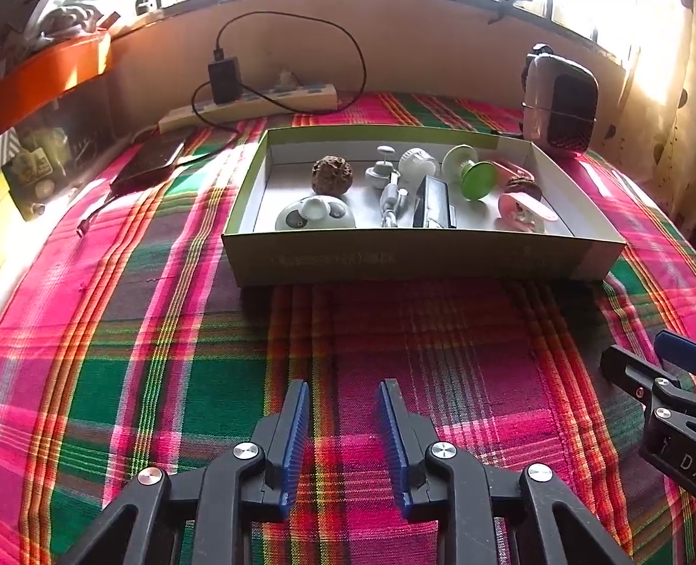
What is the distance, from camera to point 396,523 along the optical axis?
0.089 meters

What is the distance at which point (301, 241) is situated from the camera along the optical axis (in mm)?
144

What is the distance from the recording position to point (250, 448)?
0.075 meters

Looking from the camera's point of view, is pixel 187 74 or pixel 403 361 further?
pixel 187 74

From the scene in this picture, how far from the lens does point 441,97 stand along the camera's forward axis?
0.492 metres

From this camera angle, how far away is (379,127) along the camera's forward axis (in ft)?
0.792

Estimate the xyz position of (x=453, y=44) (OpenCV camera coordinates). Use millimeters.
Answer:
(182, -418, 422)

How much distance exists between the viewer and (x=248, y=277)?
6.28 inches

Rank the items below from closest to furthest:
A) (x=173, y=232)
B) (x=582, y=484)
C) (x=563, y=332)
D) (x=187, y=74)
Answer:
(x=582, y=484) → (x=563, y=332) → (x=173, y=232) → (x=187, y=74)

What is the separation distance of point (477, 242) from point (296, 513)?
0.141 m

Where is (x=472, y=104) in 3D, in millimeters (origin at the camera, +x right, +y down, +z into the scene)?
(217, -316, 470)

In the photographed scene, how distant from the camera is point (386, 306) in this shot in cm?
15.7

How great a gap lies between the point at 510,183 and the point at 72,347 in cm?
32.1

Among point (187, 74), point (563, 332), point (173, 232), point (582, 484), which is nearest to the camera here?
point (582, 484)

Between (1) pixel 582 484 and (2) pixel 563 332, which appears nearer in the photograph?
(1) pixel 582 484

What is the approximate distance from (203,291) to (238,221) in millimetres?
43

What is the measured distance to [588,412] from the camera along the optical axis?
0.371ft

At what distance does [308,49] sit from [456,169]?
1.259 ft

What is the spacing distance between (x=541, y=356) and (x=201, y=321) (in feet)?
0.567

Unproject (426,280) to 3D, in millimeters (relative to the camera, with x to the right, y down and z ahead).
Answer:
(41, -2, 167)

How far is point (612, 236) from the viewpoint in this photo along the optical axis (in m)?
0.160

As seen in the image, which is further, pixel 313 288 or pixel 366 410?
pixel 313 288

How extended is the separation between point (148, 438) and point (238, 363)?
0.181 feet
